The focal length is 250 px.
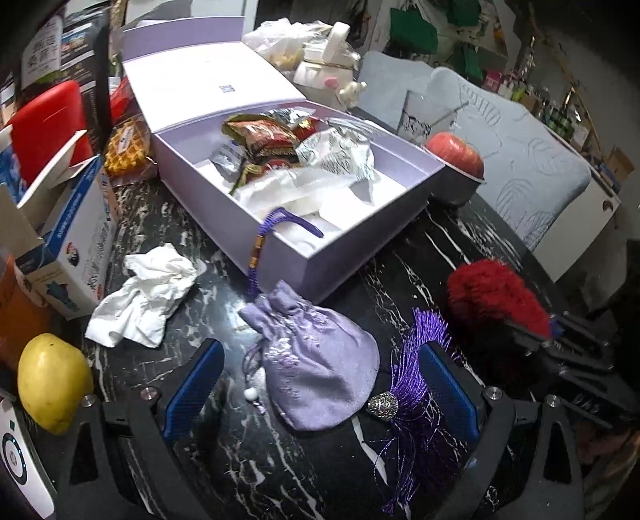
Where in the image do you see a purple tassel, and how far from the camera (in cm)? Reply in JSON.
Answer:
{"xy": [416, 384], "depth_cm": 12.9}

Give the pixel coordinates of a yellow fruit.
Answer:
[52,384]

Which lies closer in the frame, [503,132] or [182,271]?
[182,271]

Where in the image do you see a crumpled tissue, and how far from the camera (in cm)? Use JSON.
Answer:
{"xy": [143, 296], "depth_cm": 12.3}

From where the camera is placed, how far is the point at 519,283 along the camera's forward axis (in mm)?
136

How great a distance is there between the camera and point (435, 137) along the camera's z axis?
0.240 m

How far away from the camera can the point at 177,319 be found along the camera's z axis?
0.135 m

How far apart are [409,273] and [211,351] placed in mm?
159

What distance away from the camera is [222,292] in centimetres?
15.4

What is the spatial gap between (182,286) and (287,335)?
83 millimetres

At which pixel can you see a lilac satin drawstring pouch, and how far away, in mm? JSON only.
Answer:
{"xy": [316, 384], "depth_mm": 101}

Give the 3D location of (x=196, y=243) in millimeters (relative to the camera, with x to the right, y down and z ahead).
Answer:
(-97, -22, 176)

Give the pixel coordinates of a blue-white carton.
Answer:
(80, 248)

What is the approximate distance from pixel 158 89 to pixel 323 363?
1.102ft

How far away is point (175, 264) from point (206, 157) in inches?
6.61

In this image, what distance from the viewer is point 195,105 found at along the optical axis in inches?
8.11

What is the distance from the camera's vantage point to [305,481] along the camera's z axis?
0.302ft

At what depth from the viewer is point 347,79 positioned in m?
0.290

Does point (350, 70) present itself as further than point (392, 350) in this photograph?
Yes

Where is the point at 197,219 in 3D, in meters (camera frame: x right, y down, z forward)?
(-0.101, -0.042, 0.184)

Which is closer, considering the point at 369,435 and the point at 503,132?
the point at 369,435

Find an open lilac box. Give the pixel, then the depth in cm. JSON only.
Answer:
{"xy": [339, 256], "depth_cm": 13.7}

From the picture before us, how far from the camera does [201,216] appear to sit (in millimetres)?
173
